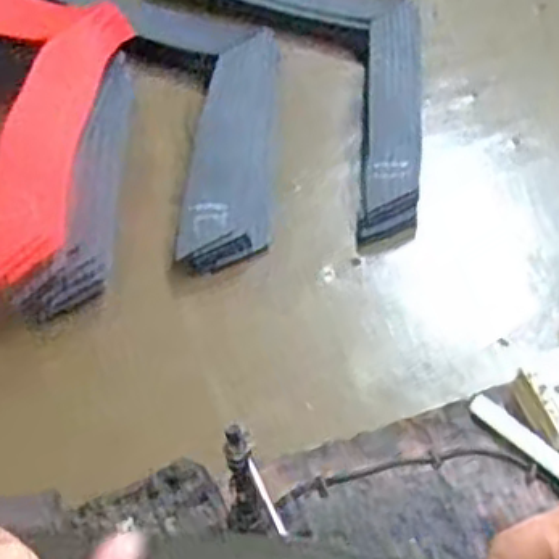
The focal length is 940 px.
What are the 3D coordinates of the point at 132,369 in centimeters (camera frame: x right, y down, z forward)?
(-7.9, 4.9, 50.7)

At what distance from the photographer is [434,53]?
67.7cm

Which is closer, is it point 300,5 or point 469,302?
point 469,302

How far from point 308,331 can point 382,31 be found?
0.228 metres

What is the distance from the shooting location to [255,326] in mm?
524

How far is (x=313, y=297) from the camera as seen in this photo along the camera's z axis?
53.1cm

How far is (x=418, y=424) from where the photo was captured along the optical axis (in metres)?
0.428

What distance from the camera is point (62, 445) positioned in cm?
47.0

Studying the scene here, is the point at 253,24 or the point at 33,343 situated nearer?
the point at 33,343

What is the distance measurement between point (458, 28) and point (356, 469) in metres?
0.401

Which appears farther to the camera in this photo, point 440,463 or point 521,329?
point 521,329

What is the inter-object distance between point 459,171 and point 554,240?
8.7 centimetres

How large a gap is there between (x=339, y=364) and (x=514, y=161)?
193 millimetres

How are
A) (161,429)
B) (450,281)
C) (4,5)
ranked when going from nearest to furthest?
1. (161,429)
2. (450,281)
3. (4,5)

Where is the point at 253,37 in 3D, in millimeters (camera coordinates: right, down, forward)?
(-17, -165, 657)

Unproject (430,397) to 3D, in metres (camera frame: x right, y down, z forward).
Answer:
(0.079, 0.061, 0.483)

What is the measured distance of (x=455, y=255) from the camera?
0.544 m

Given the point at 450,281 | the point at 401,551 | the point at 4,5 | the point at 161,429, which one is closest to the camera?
the point at 401,551

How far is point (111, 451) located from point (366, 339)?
0.490 feet

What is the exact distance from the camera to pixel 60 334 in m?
0.523

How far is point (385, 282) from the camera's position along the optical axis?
53.5 centimetres

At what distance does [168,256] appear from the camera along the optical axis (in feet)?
1.841

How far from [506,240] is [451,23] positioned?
22.8cm
